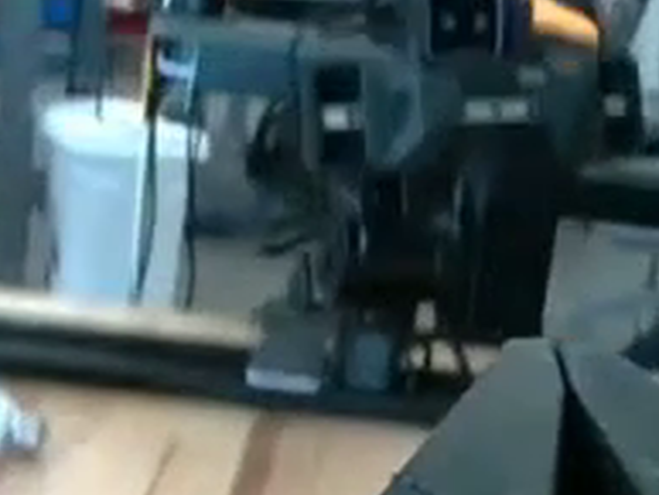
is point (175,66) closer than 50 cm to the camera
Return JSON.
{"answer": false}
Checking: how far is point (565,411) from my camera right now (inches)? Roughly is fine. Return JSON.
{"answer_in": 3}
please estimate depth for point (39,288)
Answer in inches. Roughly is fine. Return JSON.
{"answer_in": 120}
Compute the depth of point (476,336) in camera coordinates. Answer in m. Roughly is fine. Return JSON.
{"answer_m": 1.06}
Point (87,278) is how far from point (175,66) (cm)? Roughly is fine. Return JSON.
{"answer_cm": 153}
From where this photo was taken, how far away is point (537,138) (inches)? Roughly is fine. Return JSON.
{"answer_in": 24}
